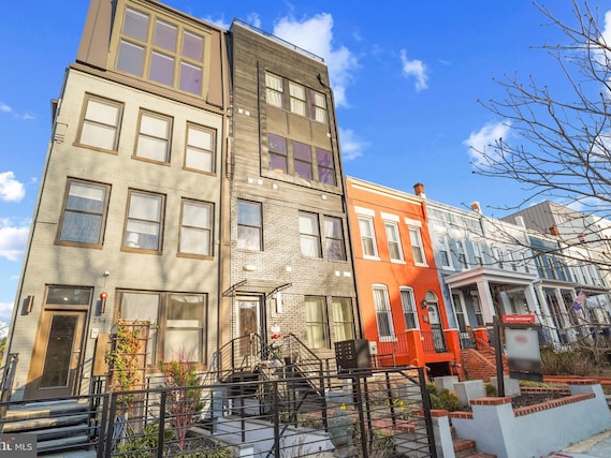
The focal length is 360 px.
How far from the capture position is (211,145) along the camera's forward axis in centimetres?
1354

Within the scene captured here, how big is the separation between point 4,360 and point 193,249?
17.3 feet

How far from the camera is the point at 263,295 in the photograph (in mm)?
12322

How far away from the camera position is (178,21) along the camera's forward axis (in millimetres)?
14629

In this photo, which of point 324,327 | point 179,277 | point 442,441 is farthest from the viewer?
point 324,327

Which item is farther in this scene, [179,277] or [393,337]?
[393,337]

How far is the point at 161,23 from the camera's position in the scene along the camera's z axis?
14.3 metres

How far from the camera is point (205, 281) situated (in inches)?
449

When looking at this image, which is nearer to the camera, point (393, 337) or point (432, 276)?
point (393, 337)

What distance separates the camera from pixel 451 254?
20.0 metres

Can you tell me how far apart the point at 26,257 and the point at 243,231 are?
615 cm

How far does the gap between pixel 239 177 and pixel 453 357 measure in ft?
36.4

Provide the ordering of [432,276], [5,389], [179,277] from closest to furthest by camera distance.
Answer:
[5,389] < [179,277] < [432,276]

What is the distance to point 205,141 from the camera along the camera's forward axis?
13508 mm

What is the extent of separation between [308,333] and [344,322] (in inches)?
66.4

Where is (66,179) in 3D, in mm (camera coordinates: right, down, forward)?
(-6821, -1405, 10372)

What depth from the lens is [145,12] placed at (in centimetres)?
1391

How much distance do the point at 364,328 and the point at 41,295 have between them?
34.7ft

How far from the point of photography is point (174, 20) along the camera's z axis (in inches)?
573

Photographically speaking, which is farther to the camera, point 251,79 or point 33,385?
point 251,79

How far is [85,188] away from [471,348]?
55.2 feet

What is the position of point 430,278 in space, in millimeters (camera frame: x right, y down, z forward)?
(6181, 2453, 18004)

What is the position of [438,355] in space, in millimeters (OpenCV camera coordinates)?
(5226, 4971, 14239)
